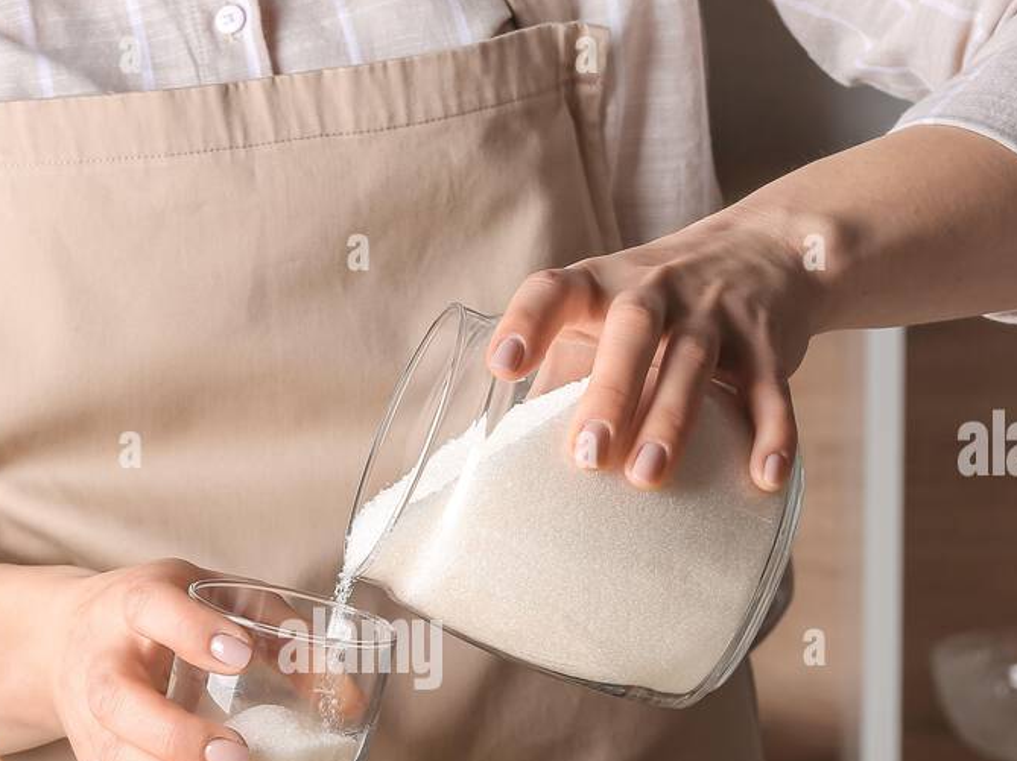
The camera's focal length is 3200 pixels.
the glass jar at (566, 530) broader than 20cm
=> No
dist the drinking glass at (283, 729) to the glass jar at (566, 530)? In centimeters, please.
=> 12.0cm
